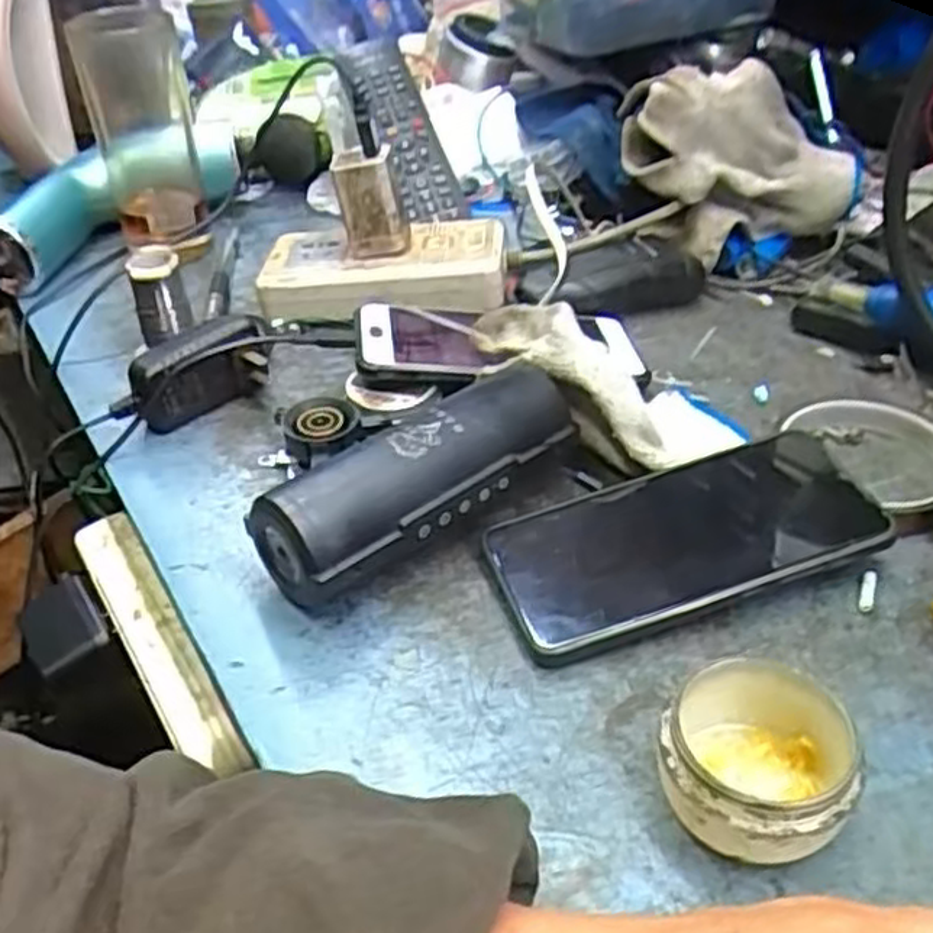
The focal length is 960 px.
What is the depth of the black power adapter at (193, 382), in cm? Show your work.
Edges: (131, 393), (265, 330)
Real span across the line of sight ≈ 8.0 cm
Apparent span = √((265 − 131)² + (393 − 330)²) = 148 px
Depth = focal length × real span ÷ apparent span = 960 × 8.0 ÷ 148 = 51.9 cm
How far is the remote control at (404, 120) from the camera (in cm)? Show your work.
Edges: (367, 42), (441, 221)
Real span across the line of sight ≈ 13.3 cm
Apparent span = √((441 − 367)² + (221 − 42)²) = 194 px
Depth = focal length × real span ÷ apparent span = 960 × 13.3 ÷ 194 = 65.8 cm
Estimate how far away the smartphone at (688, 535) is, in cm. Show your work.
Edges: (504, 604), (855, 484)
Real span across the line of sight ≈ 15.8 cm
Apparent span = √((855 − 504)² + (604 − 484)²) = 371 px
Depth = focal length × real span ÷ apparent span = 960 × 15.8 ÷ 371 = 40.9 cm
